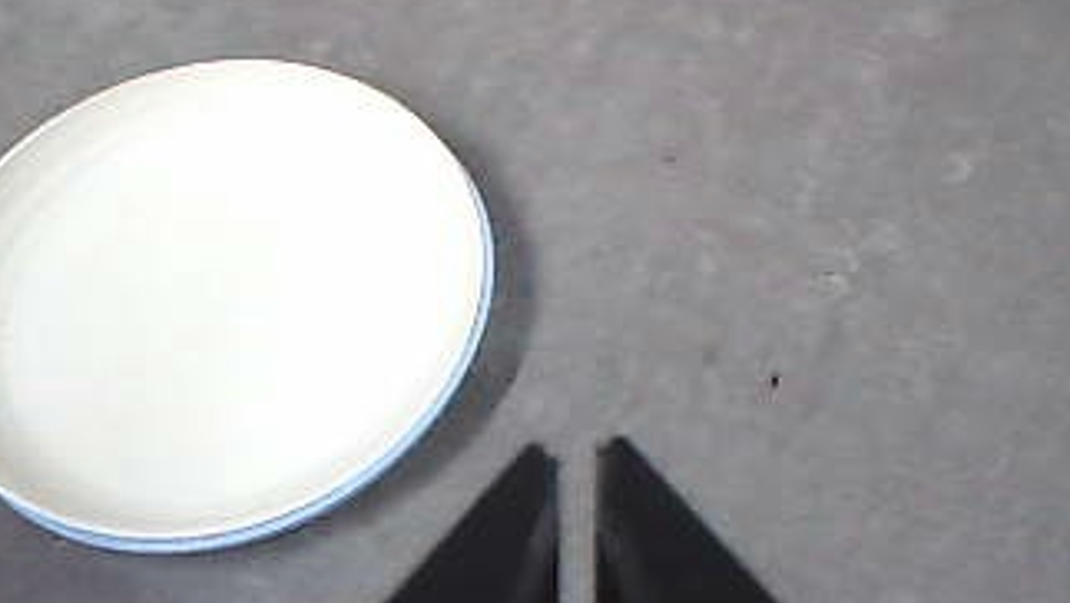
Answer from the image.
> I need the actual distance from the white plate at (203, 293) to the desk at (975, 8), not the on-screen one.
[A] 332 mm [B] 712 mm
A
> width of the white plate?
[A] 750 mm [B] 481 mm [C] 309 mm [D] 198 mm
D
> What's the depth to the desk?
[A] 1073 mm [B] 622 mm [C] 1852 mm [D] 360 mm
B
